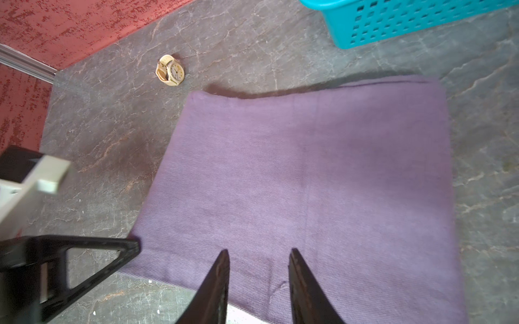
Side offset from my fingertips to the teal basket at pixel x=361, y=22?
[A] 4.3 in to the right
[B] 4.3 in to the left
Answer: [A] 4.3 in to the right
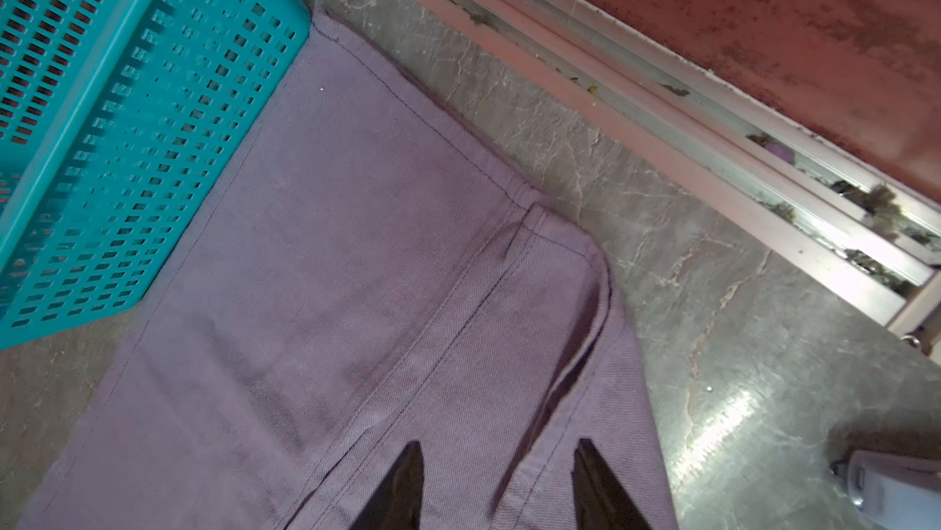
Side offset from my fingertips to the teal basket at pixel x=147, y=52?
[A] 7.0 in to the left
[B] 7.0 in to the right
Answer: [A] 7.0 in to the left
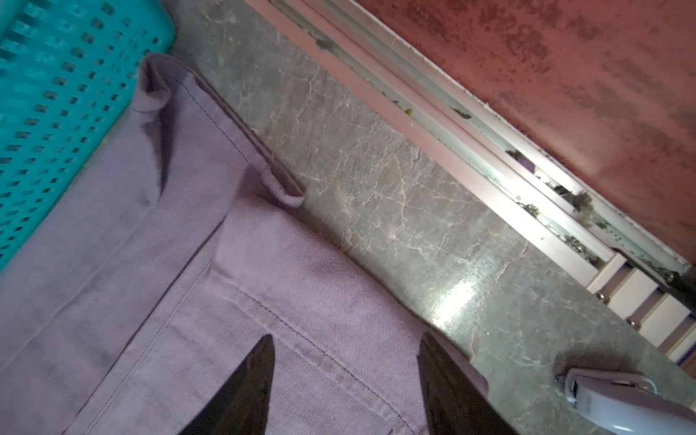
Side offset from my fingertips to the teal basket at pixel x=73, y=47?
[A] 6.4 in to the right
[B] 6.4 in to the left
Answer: [B] 6.4 in to the left
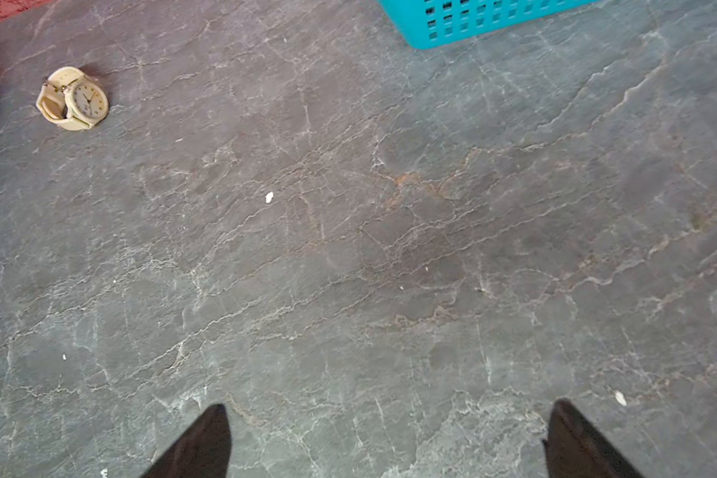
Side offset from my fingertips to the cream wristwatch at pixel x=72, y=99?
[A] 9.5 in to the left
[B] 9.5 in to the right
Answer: [A] 9.5 in to the left
